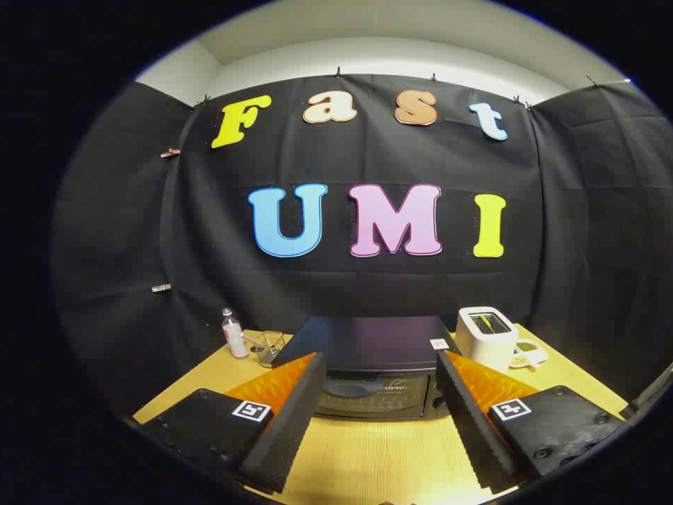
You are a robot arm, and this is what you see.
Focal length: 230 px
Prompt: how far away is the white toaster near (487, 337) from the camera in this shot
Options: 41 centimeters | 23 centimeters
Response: 41 centimeters

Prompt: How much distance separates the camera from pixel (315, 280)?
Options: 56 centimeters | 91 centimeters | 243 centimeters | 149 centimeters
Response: 91 centimeters

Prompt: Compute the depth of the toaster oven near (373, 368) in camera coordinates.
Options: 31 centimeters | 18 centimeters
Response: 31 centimeters

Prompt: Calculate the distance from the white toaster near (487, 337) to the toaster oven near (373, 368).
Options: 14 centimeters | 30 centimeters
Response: 30 centimeters

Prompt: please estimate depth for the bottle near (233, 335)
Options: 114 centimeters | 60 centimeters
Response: 60 centimeters

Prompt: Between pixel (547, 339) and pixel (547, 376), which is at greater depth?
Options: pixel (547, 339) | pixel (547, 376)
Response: pixel (547, 339)

